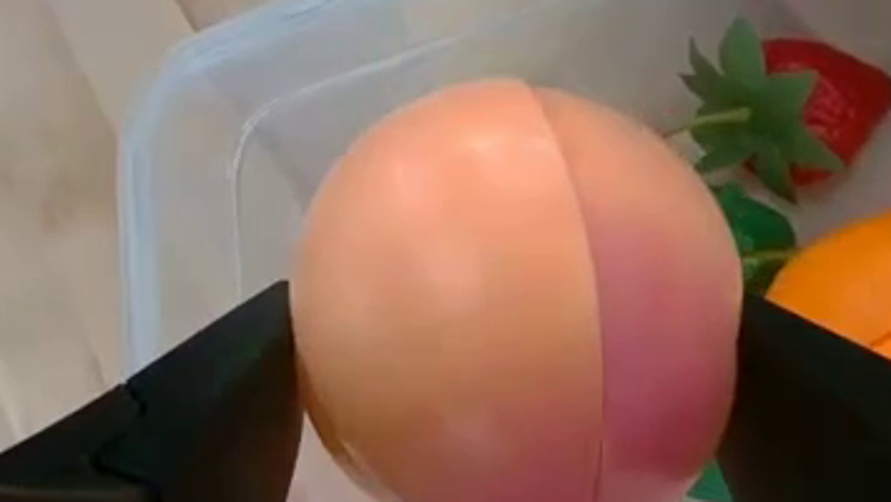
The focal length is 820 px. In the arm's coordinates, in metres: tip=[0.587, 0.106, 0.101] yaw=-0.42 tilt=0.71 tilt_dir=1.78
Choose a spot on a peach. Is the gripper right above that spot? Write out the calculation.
Peach: pixel (515, 320)
Going straight down, the gripper lands at: (517, 312)
Error right in the picture ≈ 0.011 m
Error up in the picture ≈ -0.002 m
Picture right, in the arm's axes = (cos(yaw), sin(yaw)) = (cos(-0.42), sin(-0.42)) = (0.913, -0.408)
Picture up, in the arm's axes = (-sin(yaw), cos(yaw)) = (0.408, 0.913)
Move = error right * picture right + error up * picture up = 0.011 * (0.913, -0.408) + (-0.002) * (0.408, 0.913) = (0.009, -0.006) m
Goal = tip + move = (0.587, 0.106) + (0.009, -0.006) = (0.596, 0.100) m
Length of the move = sqrt(0.009^2 + (-0.006)^2) = 0.011 m
Lined up (within 0.02 m)? 0.011 < 0.02, so yes
